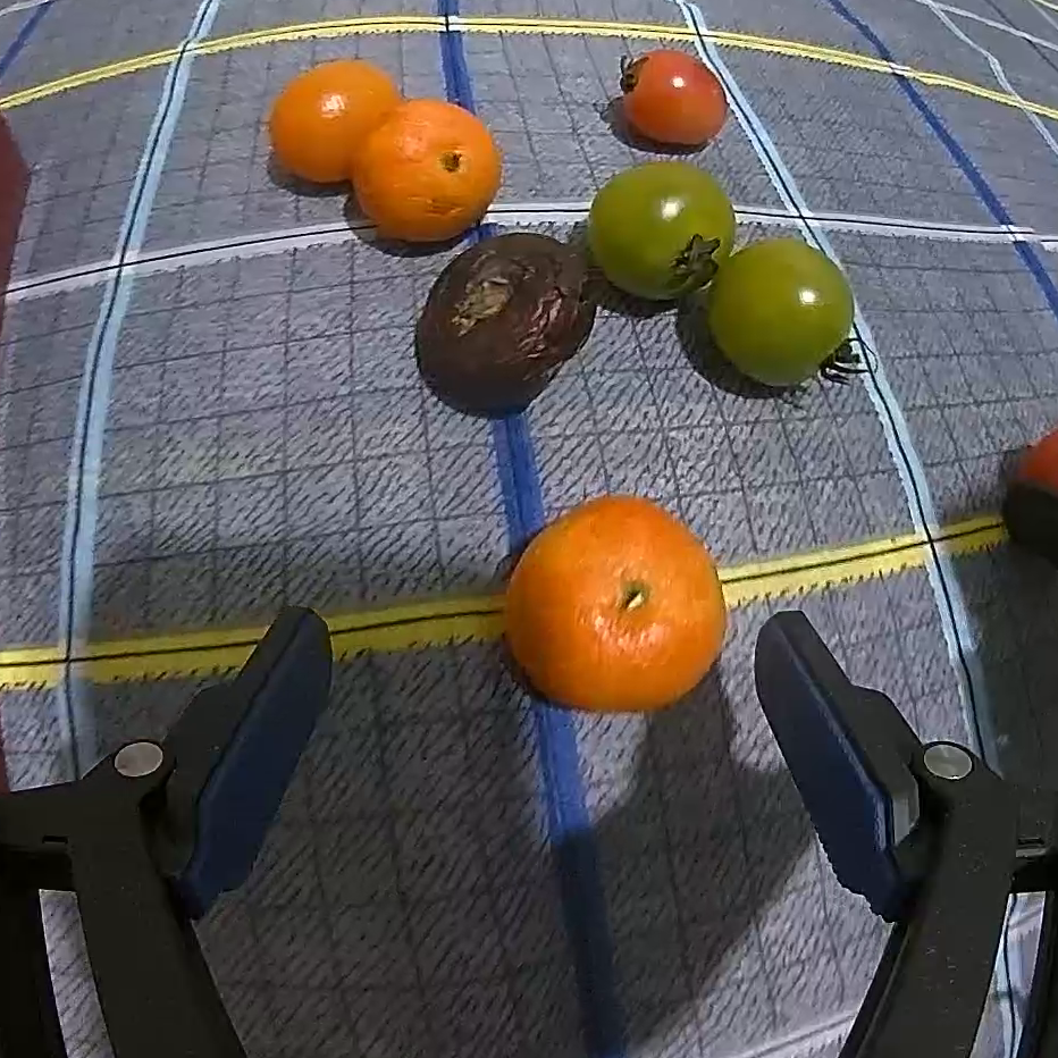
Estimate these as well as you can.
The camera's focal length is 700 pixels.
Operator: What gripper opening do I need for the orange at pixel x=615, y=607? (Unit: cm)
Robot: 3.8 cm
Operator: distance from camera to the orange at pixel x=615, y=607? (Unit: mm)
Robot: 111 mm
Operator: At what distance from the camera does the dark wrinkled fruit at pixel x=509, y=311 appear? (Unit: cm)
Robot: 14.3 cm
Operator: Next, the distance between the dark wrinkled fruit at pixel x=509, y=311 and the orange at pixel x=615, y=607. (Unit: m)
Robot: 0.065 m
